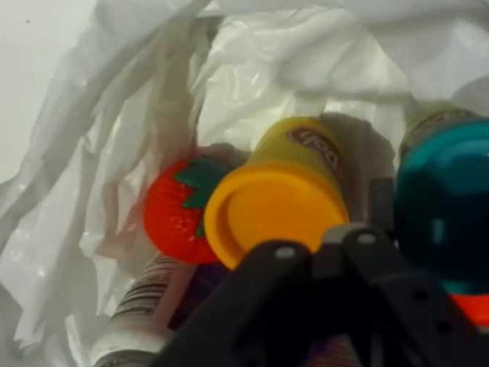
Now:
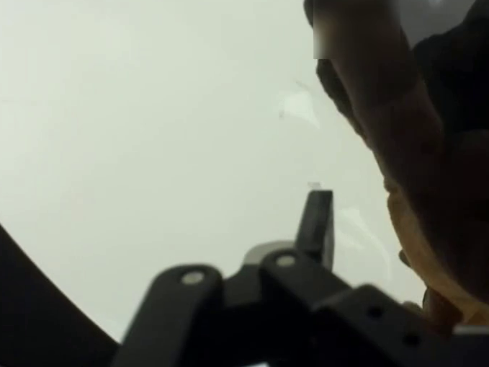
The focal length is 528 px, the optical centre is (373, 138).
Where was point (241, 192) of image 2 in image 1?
out of view
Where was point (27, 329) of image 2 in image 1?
out of view
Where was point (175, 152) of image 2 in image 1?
out of view
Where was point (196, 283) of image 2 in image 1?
on the gripper
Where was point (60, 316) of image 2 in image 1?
out of view
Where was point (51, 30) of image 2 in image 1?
out of view
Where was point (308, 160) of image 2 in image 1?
out of view
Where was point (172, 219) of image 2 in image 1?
out of view
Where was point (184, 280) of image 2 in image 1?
on the gripper
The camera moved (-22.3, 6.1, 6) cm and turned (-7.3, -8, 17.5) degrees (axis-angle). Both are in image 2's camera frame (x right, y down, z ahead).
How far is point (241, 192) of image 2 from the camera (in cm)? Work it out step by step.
In image 1: out of view, so can't triangulate
Depth ~ 26.8 cm
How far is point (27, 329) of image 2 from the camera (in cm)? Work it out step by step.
In image 1: out of view, so can't triangulate
Depth ~ 165.6 cm
